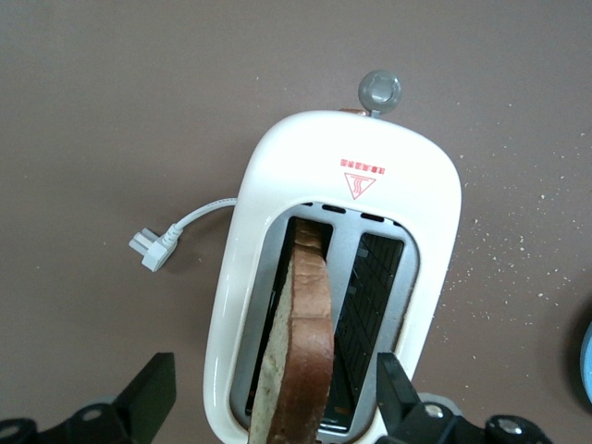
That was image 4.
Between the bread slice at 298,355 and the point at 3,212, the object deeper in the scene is the point at 3,212.
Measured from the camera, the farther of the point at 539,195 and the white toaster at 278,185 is the point at 539,195.
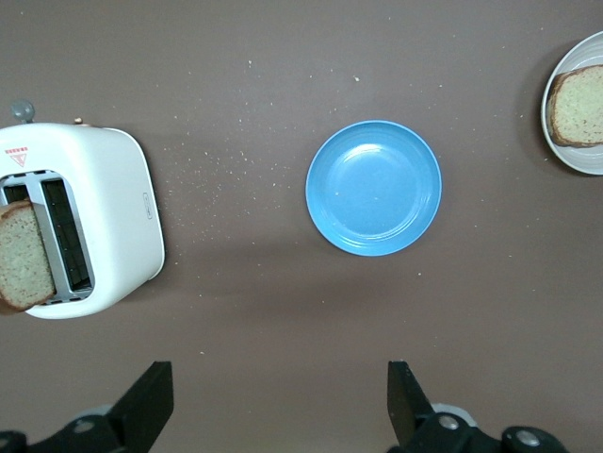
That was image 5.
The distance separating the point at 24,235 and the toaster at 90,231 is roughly sixty-four millimetres.
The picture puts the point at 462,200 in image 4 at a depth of three hundred fifty-eight millimetres.
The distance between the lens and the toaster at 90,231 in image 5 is four hundred millimetres.
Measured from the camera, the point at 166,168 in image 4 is three hundred forty-seven millimetres away.
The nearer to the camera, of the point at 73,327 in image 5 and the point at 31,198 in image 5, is the point at 31,198 in image 5.
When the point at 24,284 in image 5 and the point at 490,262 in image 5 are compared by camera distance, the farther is the point at 490,262 in image 5.
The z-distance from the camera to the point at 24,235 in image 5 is three hundred eighty-five millimetres.
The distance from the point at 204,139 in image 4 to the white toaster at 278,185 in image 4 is one hundred eighty-four millimetres.
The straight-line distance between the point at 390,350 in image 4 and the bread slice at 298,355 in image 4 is ninety-seven millimetres.
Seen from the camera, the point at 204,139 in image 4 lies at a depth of three hundred forty-two millimetres.
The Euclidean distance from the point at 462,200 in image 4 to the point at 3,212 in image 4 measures four hundred fifty-eight millimetres.
